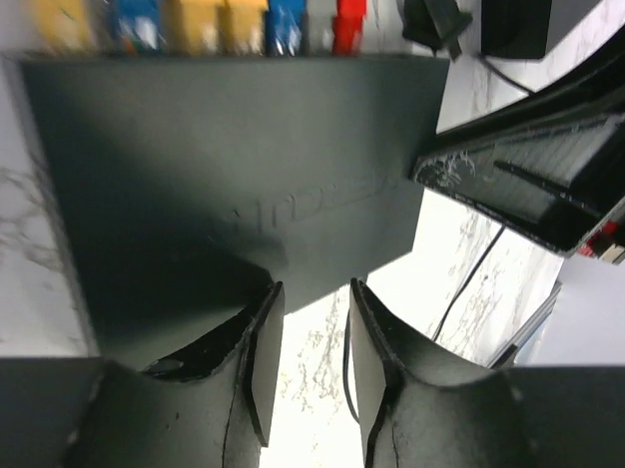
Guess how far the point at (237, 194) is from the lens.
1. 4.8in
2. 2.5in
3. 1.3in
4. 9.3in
1
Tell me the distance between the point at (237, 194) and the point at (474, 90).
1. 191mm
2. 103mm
1
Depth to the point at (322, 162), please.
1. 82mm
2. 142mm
2
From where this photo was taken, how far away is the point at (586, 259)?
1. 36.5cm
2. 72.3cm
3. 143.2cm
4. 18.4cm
2
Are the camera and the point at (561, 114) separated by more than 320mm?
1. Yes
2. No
2
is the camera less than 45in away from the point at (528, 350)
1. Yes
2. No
1
